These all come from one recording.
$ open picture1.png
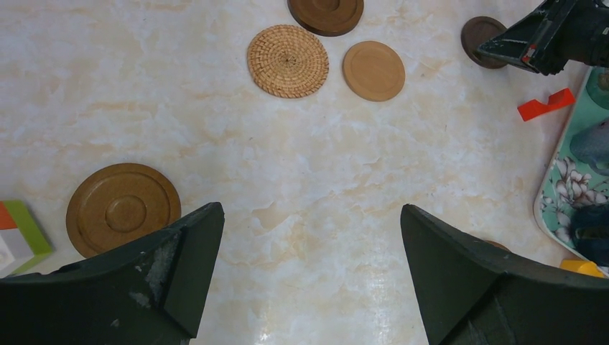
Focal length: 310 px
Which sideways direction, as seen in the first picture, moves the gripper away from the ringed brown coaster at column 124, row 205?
right
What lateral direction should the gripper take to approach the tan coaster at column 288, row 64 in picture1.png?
left
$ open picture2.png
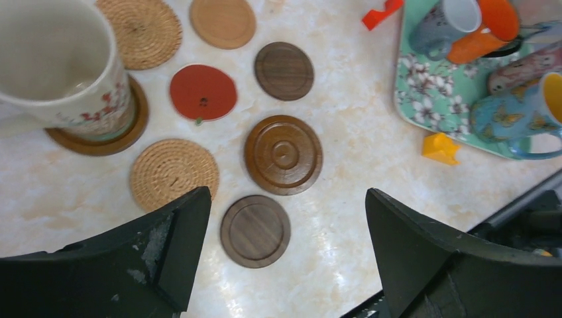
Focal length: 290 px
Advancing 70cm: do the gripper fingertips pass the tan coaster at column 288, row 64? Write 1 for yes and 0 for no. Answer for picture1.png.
1
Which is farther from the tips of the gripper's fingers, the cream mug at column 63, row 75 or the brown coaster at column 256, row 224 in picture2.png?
cream mug
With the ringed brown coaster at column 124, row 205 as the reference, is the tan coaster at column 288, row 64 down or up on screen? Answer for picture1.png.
up
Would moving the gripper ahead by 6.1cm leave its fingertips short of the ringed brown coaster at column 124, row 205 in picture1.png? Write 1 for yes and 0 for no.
1
